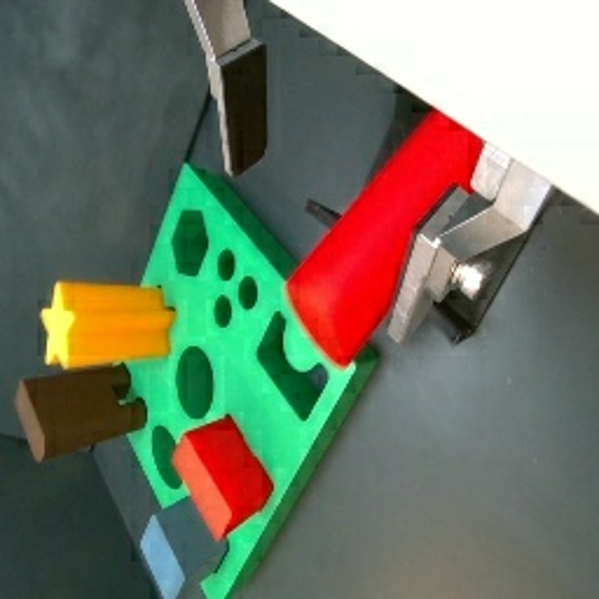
Length of the straight line joining point [485, 562] and the peg at pixel [375, 235]? Answer in inches. Digits only. -> 8.0
please estimate depth for point [333, 267]
Answer in inches. Digits only. -> 7.6
So how far away from us is point [485, 562] in this picture? Answer in inches. Digits only. -> 10.3
Which has the larger depth value, point [356, 122] or the peg at pixel [375, 235]? -> point [356, 122]
distance from camera to point [354, 396]? Answer in inches. Digits only. -> 12.1
Estimate the camera's range to point [375, 101]. Answer in inches. Digits only. -> 12.1
ok so point [232, 115] and point [457, 455], which one is further away from the camera in this shot -> point [457, 455]
